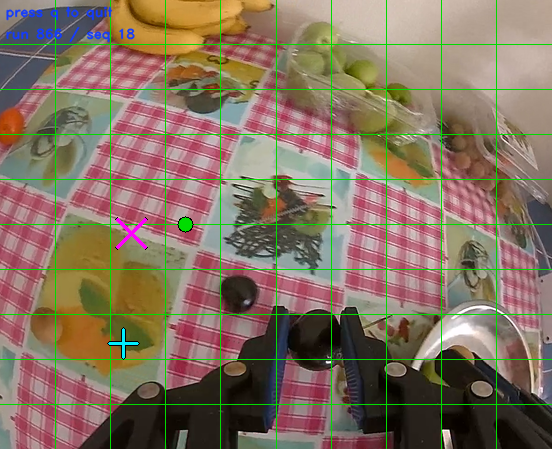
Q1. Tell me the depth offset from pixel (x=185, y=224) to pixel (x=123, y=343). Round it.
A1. Roughly -0.05 metres

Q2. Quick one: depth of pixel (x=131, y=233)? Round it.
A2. Roughly 0.20 metres

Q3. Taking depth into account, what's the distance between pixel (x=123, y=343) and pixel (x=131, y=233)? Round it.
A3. Roughly 0.08 metres

